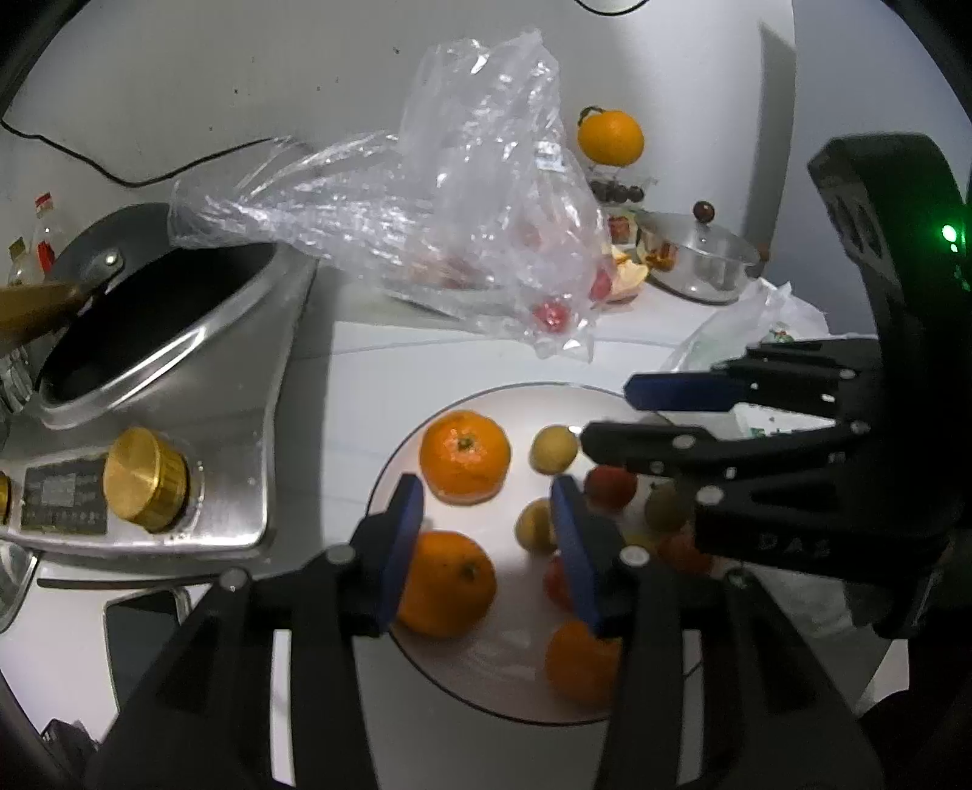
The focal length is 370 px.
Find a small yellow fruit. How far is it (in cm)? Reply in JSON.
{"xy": [554, 448], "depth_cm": 18.9}
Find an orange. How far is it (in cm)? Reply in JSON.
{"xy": [450, 585], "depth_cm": 11.6}
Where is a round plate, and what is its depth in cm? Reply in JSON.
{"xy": [494, 668], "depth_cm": 12.1}
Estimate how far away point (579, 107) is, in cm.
46.1
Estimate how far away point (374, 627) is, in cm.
6.6
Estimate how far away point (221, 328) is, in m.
0.181
